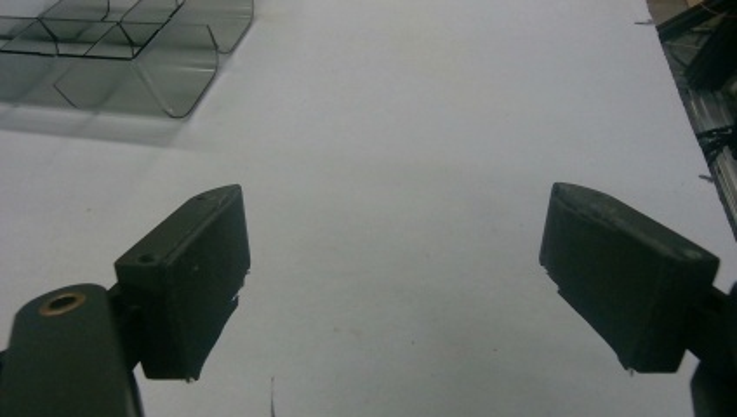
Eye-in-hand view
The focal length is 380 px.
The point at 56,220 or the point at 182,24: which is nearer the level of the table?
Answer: the point at 56,220
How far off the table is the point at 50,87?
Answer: 2.3 centimetres
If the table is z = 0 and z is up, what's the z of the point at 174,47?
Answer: 3.4 centimetres
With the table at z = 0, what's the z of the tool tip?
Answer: 4.3 centimetres
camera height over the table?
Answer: 13.9 centimetres
